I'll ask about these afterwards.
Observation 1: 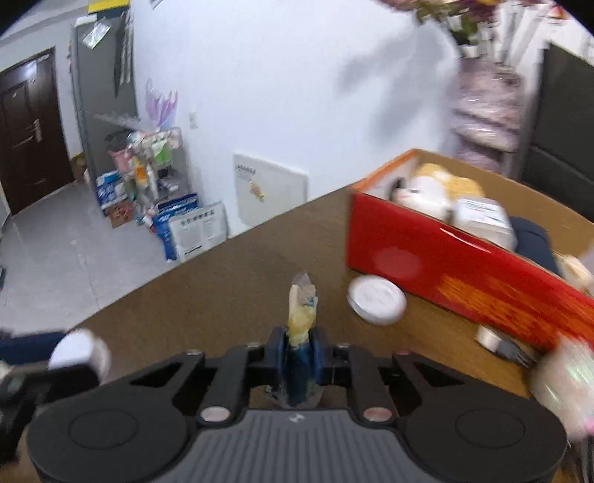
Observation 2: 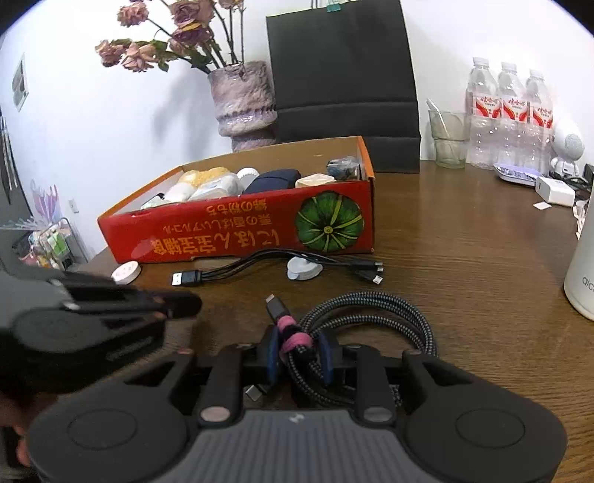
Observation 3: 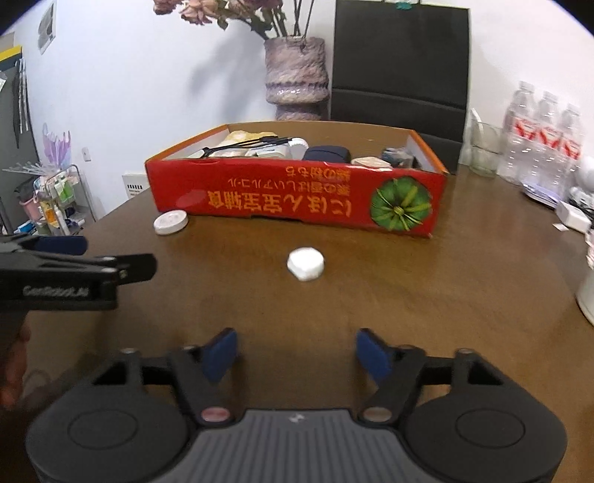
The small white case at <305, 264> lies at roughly 0.216 m from the camera.
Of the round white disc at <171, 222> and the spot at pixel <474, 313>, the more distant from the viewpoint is the round white disc at <171, 222>.
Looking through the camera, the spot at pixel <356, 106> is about 0.440 m away.
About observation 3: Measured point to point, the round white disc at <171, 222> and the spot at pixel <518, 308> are 0.355 m apart.
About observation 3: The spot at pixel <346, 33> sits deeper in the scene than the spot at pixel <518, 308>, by 0.181 m.
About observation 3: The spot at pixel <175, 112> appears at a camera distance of 0.733 m.
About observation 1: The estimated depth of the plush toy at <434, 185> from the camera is 0.282 m.
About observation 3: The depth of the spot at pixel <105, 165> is 1.049 m.
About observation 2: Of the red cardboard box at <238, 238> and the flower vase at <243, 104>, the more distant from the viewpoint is the flower vase.
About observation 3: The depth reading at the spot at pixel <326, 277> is 0.218 m.
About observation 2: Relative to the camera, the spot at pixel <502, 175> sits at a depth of 0.358 m.
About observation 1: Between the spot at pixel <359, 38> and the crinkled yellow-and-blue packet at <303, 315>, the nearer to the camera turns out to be the crinkled yellow-and-blue packet at <303, 315>.
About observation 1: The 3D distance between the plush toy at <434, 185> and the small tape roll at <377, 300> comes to 0.174 m.
